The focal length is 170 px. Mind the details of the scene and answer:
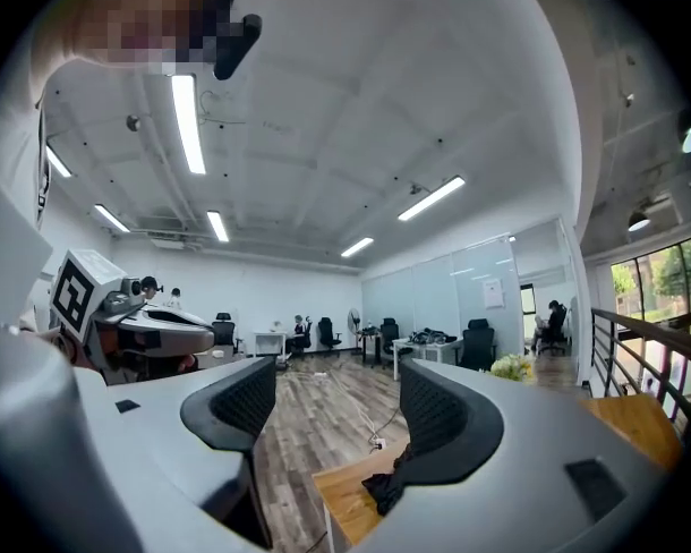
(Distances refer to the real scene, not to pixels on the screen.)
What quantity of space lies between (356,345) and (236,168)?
18.312ft

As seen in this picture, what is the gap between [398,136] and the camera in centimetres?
209.0

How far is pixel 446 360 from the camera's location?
2.891 m

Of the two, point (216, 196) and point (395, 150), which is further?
point (216, 196)

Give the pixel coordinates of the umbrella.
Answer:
(387,482)

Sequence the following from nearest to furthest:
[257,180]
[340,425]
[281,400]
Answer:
[340,425] < [281,400] < [257,180]

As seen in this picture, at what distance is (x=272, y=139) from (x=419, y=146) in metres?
2.288

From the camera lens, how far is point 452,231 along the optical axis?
10.480ft

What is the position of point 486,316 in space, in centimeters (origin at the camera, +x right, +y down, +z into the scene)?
(242.4, 69.6, 246.0)

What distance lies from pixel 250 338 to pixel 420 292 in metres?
4.466

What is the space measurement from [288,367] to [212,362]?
7.994ft

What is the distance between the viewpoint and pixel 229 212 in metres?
3.593

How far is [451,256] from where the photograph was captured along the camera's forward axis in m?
3.193

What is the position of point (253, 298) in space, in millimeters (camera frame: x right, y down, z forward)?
(-2551, 620, 4384)

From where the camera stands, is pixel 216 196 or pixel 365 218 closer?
pixel 216 196

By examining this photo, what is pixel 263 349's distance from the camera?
13.908 ft

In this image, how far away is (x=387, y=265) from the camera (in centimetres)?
488.1

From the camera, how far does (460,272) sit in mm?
2994
